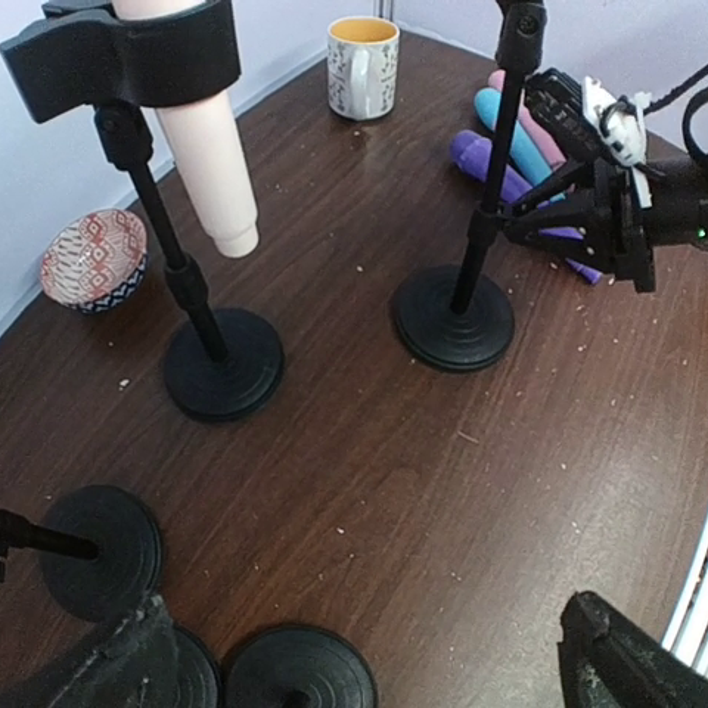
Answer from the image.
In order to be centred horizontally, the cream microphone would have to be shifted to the right.
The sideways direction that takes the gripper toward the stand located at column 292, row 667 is left.
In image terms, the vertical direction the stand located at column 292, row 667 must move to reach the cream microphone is up.
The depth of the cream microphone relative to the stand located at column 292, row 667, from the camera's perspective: closer.
